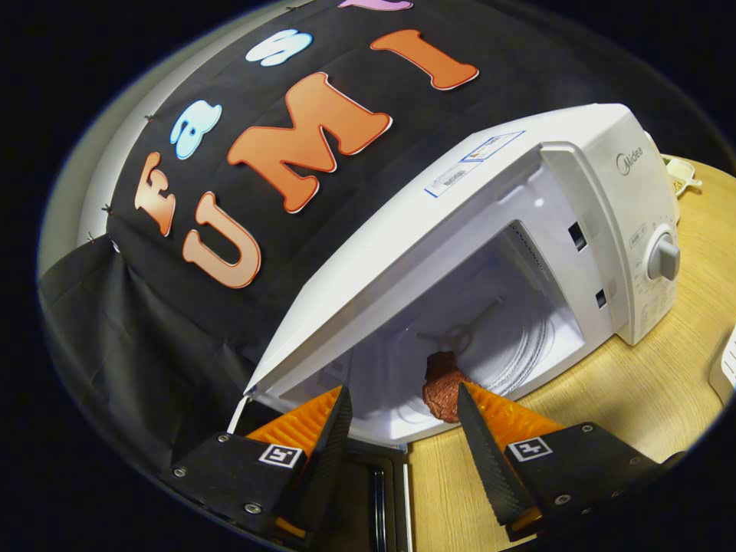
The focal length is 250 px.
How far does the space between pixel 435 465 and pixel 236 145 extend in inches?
33.54

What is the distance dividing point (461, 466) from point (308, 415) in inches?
9.21

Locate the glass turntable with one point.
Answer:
[513,353]

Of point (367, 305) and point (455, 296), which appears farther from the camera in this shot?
point (455, 296)

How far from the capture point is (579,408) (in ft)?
0.482

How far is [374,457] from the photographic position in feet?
0.775

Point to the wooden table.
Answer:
(628, 391)

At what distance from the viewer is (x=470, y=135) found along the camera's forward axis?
0.456 meters

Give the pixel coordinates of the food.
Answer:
(440,384)

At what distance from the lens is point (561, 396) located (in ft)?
0.572

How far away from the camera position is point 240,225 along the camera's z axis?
640 mm

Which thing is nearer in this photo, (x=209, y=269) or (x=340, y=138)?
(x=340, y=138)

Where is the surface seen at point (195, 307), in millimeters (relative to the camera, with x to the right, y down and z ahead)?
(-707, 135, 836)

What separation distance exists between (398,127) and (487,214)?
0.498 meters

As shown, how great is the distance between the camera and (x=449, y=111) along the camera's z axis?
0.431 m

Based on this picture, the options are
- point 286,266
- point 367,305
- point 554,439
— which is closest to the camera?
point 554,439

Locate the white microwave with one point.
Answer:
[513, 229]

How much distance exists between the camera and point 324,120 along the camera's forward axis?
47.1cm

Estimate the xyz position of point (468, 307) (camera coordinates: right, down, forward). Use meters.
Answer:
(0.148, 0.053, 0.346)

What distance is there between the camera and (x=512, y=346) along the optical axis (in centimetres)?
24.4

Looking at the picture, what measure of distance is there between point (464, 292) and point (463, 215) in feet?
0.947
